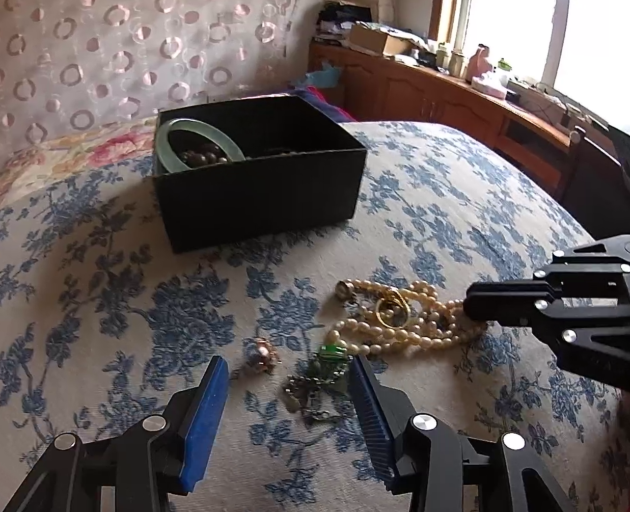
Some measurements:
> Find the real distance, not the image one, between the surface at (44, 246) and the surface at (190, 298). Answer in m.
0.145
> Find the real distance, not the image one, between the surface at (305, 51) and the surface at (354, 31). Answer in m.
0.474
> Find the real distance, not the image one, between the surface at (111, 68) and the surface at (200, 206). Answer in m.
1.948
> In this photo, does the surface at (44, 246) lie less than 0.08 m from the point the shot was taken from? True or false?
False.
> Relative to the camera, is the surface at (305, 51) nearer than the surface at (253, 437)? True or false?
False.
